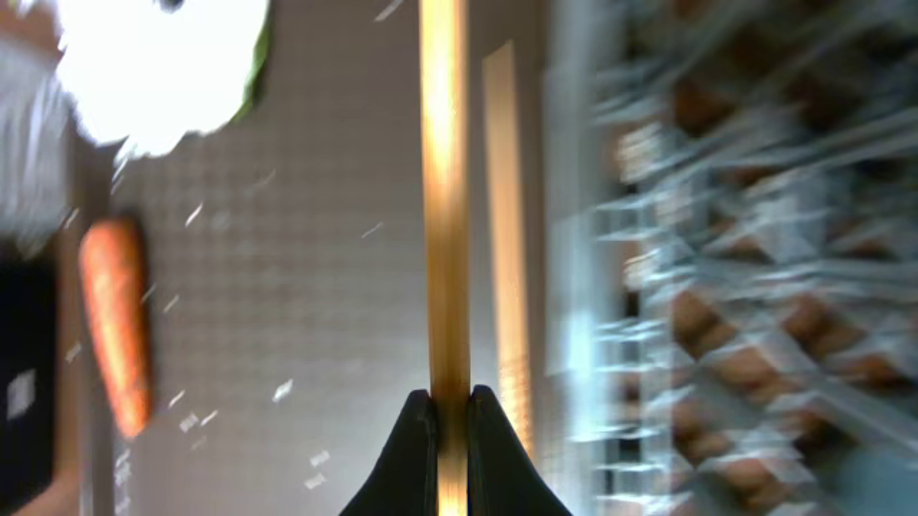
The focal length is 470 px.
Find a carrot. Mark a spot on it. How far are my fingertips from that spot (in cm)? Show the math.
Where the fingertips would meet: pixel (453, 426), depth ≈ 9.5 cm
Carrot: pixel (109, 248), depth ≈ 28.1 cm
Forward = object depth - fingertip depth = 28.1 - 9.5 = 18.6 cm
Right of the fingertips ≈ -21.0 cm
Down from the fingertips ≈ -3.9 cm
Total distance = √(forward² + right² + down²) = √(18.6² + (-21.0)² + (-3.9)²) = 28.3 cm
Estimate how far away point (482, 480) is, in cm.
6.4
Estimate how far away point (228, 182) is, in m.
0.29
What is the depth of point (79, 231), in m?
0.31
